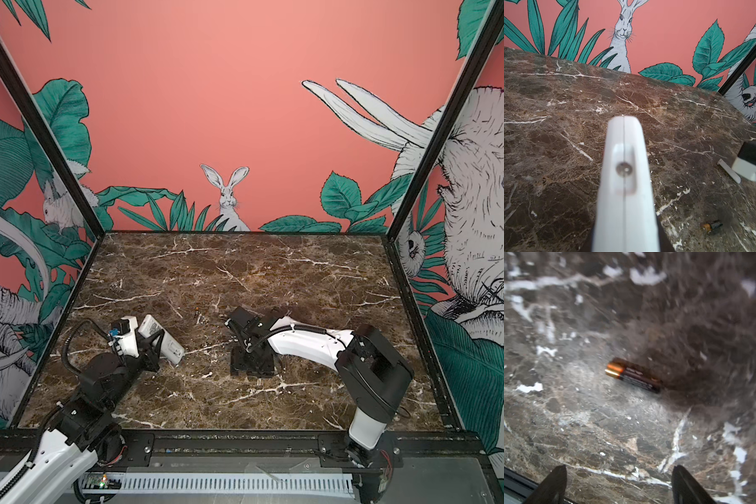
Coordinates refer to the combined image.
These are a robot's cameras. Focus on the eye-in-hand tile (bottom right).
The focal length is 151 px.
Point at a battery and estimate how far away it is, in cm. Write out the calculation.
Position in the image: (634, 375)
Opposite edges: (607, 364), (663, 385)
Apparent span = √((663 - 607)² + (385 - 364)²) = 60 px
Actual span ≈ 4.5 cm
Distance from the camera = focal length × actual span / apparent span = 151 × 4.5 / 60 = 11.3 cm
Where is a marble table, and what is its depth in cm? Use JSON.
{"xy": [568, 424], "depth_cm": 15.5}
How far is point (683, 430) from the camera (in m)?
0.126
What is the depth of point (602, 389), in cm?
13.1
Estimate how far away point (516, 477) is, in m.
0.216
